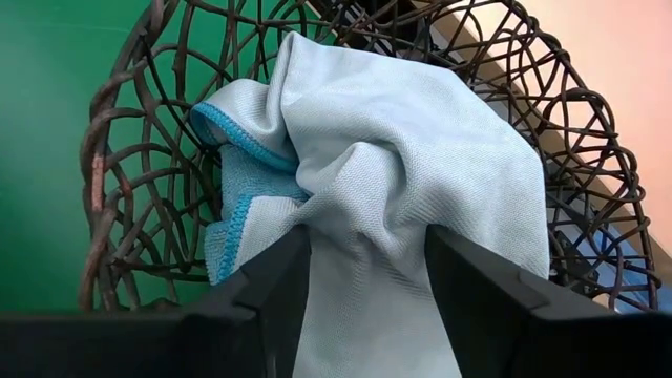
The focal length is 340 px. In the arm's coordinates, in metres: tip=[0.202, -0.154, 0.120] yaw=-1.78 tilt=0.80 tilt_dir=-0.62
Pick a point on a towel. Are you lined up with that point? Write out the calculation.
Towel: at (370, 152)
Where the gripper would land, going straight down: (368, 246)
Error right in the image ≈ -0.004 m
Error up in the image ≈ 0.028 m
Image right, in the arm's axes = (cos(yaw), sin(yaw)) = (cos(-1.78), sin(-1.78)) = (-0.208, -0.978)
Image up, in the arm's axes = (-sin(yaw), cos(yaw)) = (0.978, -0.208)
Move = error right · image right + error up · image up = -0.004 · (-0.208, -0.978) + 0.028 · (0.978, -0.208) = (0.028, -0.002) m
Target = tip + move = (0.202, -0.154) + (0.028, -0.002) = (0.230, -0.156) m
Length of the move = √(0.028² + (-0.002)²) = 0.028 m
Lined up (within 0.02 m)? 0.028 ≥ 0.02, so no
